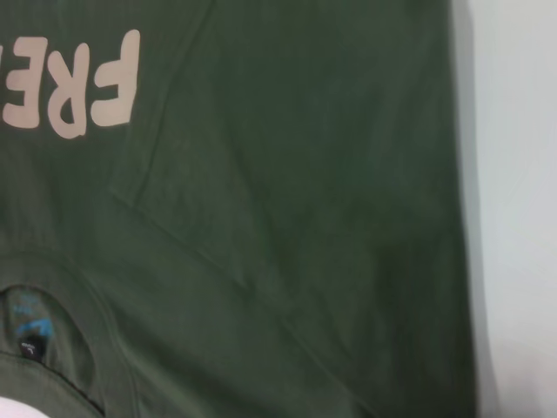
Operator: Of point <473, 152> and point <235, 341>, which is a longer way from the camera?
Robot: point <235, 341>
Operator: I'd like the distance from the camera to point <51, 195>. Use cm. Round it. Just the number.
Robot: 31
Operator: Between point <168, 144> and point <434, 217>, which is nearer the lens?
Robot: point <434, 217>
Operator: Give me the range from the camera to point <206, 104>. Use cm. Round it. Just the number.
Robot: 25
Operator: I'd like the distance from the camera to point <312, 106>. Use cm. Round it. Just the number.
Robot: 22
Operator: How far from point <51, 195> is point <434, 217>? Use cm. Round it. Just the number.
Robot: 22
Operator: What's the as-the-crow-flies distance from point <206, 104> to point <235, 341>? Use cm. Round it. Just the number.
Robot: 11
